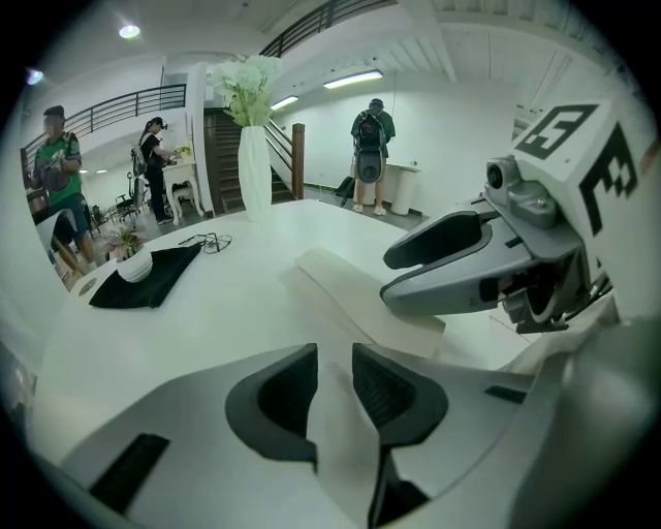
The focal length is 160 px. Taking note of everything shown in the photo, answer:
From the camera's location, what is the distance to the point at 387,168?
2397mm

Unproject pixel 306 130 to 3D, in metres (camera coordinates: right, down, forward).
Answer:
(-0.663, -3.362, 3.100)

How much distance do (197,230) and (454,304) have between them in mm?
475

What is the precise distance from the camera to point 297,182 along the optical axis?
8.272 feet

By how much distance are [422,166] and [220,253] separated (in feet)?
9.580

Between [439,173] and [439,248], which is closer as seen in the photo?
[439,248]

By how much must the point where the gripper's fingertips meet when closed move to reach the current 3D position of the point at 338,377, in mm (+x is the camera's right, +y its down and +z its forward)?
(-4, 37, 3)

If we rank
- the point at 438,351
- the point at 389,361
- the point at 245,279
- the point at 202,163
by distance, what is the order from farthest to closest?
the point at 202,163, the point at 245,279, the point at 438,351, the point at 389,361

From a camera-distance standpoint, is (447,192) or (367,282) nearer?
(367,282)

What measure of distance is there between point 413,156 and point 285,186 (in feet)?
7.621

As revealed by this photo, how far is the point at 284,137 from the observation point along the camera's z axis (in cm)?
230.2

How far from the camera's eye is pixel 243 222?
352 millimetres

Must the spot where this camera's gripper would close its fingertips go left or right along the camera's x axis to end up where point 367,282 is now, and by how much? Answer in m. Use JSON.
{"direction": "right", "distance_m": 0.036}

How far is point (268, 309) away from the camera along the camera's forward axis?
0.529 ft

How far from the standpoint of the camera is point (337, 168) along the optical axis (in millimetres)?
3104

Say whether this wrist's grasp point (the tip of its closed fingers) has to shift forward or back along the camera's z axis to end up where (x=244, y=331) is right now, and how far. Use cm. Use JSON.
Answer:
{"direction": "forward", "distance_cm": 2.7}

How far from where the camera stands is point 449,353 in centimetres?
12.5

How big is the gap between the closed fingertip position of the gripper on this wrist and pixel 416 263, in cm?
10.6

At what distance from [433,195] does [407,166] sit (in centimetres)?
62.1

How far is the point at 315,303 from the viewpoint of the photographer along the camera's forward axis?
17.4 cm

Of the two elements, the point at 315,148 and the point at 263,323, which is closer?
the point at 263,323

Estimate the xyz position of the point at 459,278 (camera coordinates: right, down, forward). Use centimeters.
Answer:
(7.0, 0.6, 7.3)

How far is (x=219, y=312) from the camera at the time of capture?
149 millimetres

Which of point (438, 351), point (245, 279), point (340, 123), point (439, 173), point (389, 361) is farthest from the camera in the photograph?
point (340, 123)

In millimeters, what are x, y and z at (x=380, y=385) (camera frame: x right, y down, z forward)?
(25, 63, 69)

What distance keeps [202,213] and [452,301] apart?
8.867 ft

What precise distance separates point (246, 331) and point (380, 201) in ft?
8.392
